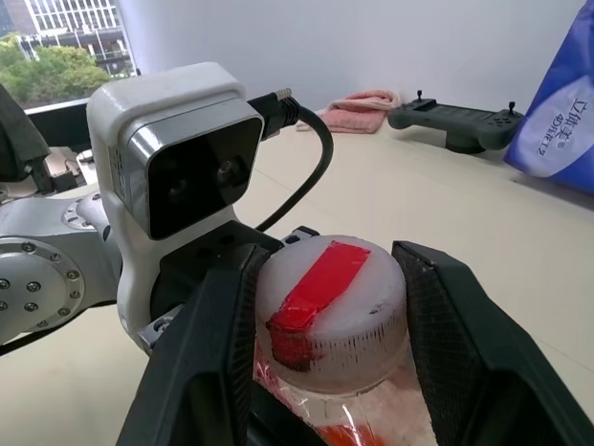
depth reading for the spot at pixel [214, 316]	2.6 inches.
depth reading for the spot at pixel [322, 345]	3.1 inches.
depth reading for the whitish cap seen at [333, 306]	3.3 inches.
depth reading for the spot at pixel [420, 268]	3.3 inches.
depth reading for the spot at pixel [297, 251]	4.0 inches.
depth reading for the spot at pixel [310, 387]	3.4 inches.
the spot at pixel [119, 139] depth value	3.9 inches.
